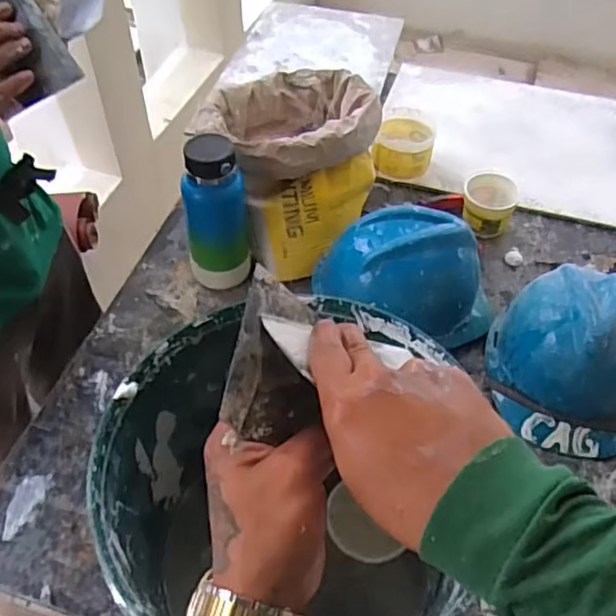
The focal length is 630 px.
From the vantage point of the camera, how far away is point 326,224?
95.2 cm

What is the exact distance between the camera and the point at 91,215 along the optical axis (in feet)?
5.286

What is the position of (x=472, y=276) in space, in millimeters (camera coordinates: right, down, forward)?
(229, -44, 876)

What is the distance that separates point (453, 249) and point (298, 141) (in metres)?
0.265

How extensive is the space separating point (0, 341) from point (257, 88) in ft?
1.801

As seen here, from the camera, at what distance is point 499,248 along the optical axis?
1.044 m

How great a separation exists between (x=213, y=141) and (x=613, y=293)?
21.94 inches

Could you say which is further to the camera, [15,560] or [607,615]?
[15,560]

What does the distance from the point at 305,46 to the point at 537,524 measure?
4.447ft

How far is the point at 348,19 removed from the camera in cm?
153.6

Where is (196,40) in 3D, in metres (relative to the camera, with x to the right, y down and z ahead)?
(-0.379, -0.906, 2.129)

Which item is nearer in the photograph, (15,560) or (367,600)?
(367,600)

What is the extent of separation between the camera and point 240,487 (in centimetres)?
32.7

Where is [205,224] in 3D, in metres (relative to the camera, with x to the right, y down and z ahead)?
(-0.144, -0.118, 0.887)

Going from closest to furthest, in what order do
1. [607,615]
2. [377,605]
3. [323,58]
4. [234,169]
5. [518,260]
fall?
[607,615], [377,605], [234,169], [518,260], [323,58]

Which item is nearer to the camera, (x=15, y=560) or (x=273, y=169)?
(x=15, y=560)

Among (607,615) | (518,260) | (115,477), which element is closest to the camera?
(607,615)

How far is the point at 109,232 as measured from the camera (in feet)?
5.901

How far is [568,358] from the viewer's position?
2.588ft

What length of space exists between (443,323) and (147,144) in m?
1.316

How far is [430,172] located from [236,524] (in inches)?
36.73

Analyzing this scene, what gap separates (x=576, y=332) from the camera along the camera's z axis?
78.4cm

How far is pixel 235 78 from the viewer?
135.3 centimetres
